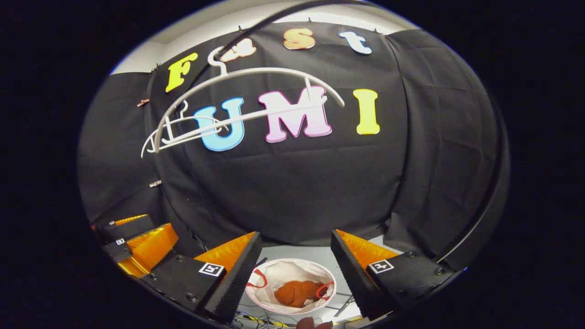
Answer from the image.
Depth reading at the spot at (189, 152)? Roughly is fine.
70cm

Which one is farther, camera-wise: the spot at (401, 122) or the spot at (181, 137)?
The spot at (401, 122)

Compute the depth of the spot at (274, 158) in camera coordinates. Roughly is fine.
73cm

quick q: the spot at (225, 157) under 200cm from the cam? Write 1 for yes and 0 for no.
1

Measure how far the spot at (274, 158) and the spot at (181, 137) are from each other. Roughly is fine.
54cm

Compute the depth of the spot at (200, 105) in camera coordinates. Roughly is fine.
63cm

